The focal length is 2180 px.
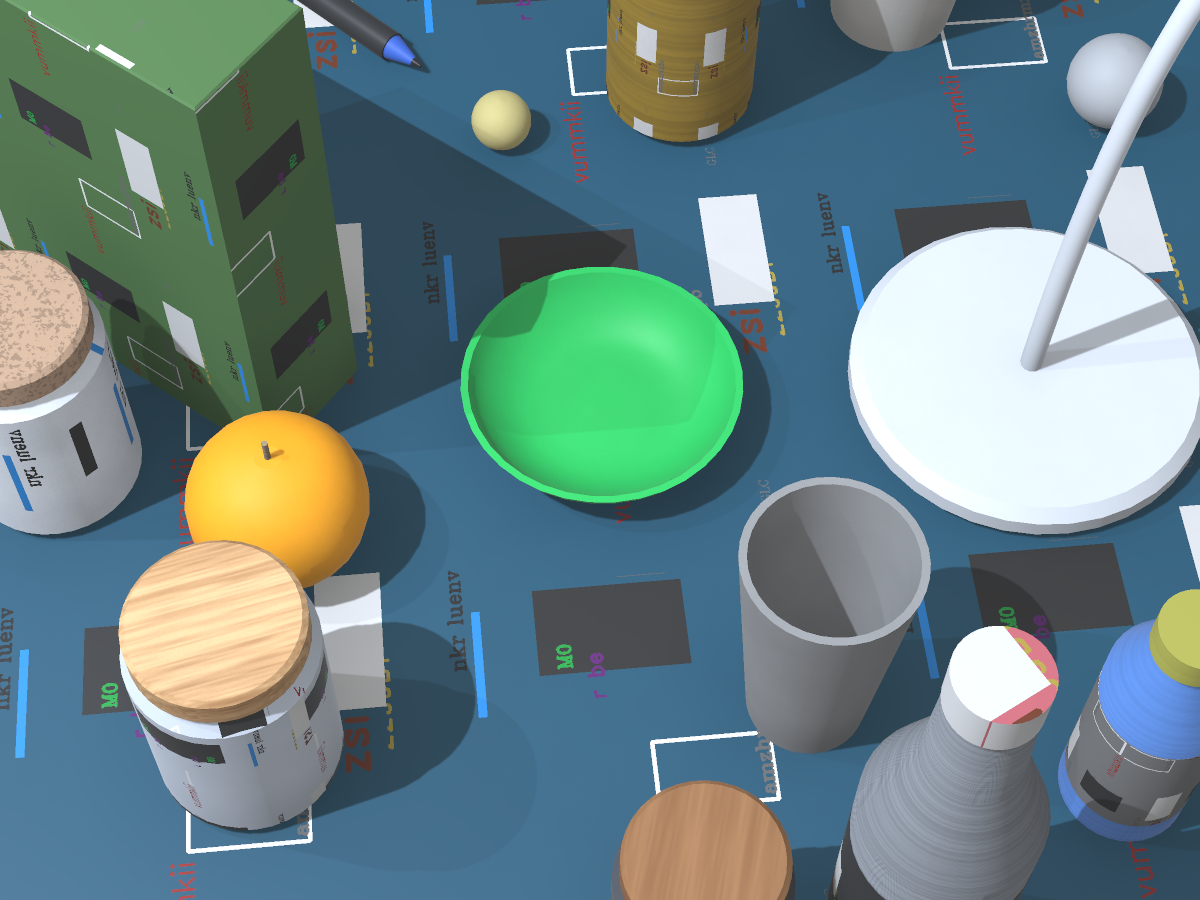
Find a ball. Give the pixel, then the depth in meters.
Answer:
(501, 120), 0.970 meters

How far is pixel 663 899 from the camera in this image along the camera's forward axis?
698 millimetres

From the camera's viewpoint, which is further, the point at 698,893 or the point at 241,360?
the point at 241,360

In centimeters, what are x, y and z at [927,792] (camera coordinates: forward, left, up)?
(64.3, -9.7, -10.1)

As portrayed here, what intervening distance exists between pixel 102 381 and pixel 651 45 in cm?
28.0

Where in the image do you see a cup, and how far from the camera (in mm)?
(827, 588), 822 mm

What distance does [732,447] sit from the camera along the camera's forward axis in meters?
0.909

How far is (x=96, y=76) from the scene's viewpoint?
29.16 inches

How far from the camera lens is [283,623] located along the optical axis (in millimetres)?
743

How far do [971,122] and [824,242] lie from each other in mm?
100

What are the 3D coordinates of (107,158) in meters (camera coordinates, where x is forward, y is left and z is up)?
(0.784, 0.177, 0.105)

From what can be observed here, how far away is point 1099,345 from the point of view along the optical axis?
916 mm

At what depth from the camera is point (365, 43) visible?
1014 mm

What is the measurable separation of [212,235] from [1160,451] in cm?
39.1

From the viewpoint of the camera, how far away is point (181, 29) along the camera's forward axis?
73.3 centimetres

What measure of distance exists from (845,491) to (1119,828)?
16.9 cm

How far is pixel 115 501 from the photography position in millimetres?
881

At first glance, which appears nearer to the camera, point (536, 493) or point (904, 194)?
point (536, 493)
